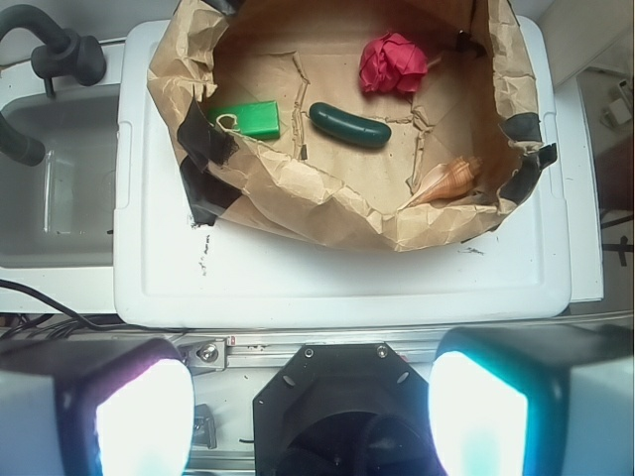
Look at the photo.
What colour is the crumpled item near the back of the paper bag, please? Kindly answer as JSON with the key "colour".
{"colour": "red"}
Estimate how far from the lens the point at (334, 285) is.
Depth: 0.282 m.
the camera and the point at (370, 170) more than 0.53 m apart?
No
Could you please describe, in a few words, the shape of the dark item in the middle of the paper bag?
Long and slightly curved, with rounded ends.
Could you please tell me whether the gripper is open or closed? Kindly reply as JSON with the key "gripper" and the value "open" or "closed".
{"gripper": "open"}
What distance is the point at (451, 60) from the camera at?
It's 0.296 m away.
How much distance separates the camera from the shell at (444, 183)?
Close to 0.272 m.
